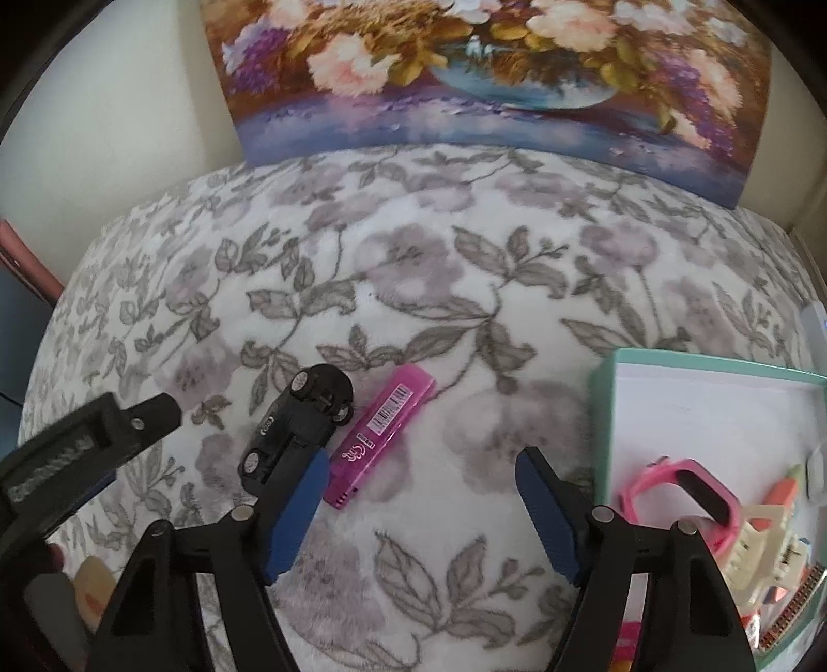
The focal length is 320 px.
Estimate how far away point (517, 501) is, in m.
0.135
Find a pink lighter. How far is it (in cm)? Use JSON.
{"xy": [409, 386], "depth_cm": 15.3}
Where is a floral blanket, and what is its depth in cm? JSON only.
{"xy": [495, 269], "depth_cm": 18.6}
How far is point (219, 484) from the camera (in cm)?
15.1
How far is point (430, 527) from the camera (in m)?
0.135
